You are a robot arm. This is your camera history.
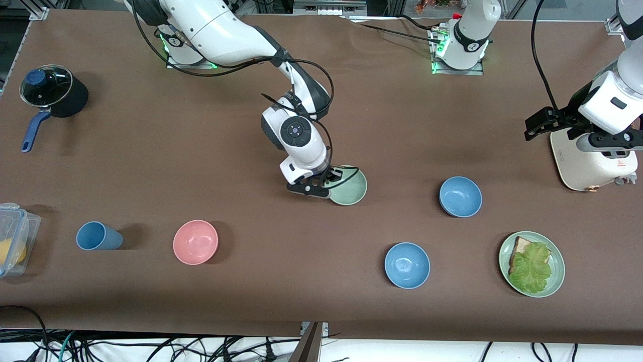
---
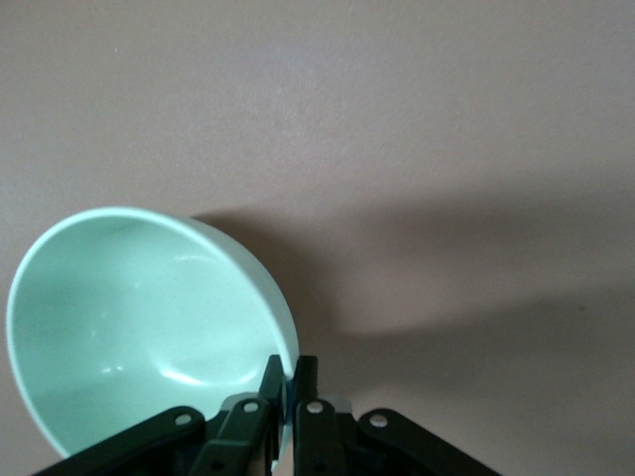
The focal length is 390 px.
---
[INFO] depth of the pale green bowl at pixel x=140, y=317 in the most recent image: 200 millimeters
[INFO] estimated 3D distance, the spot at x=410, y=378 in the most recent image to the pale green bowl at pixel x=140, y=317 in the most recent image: 144 millimeters
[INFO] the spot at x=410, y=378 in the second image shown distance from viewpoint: 196 millimeters
